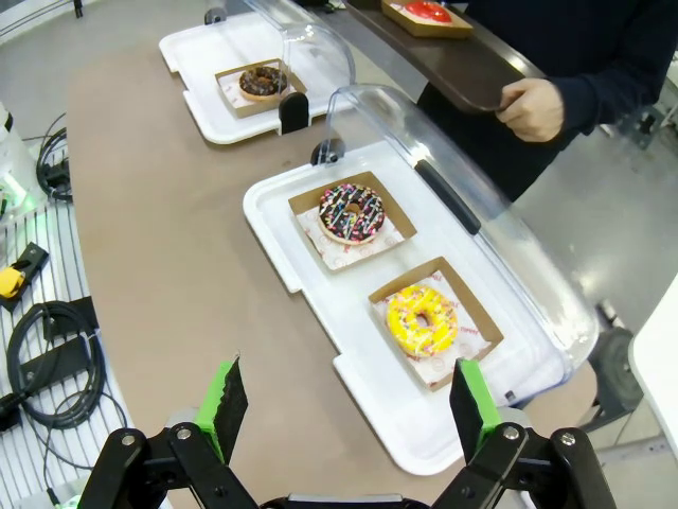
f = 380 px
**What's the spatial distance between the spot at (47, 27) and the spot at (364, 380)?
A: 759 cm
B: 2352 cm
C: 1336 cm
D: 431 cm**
D

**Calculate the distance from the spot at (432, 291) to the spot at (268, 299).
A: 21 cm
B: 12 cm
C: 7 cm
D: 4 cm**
A

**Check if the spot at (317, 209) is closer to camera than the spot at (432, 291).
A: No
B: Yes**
A

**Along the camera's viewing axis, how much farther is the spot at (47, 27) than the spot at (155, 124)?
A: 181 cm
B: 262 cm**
A

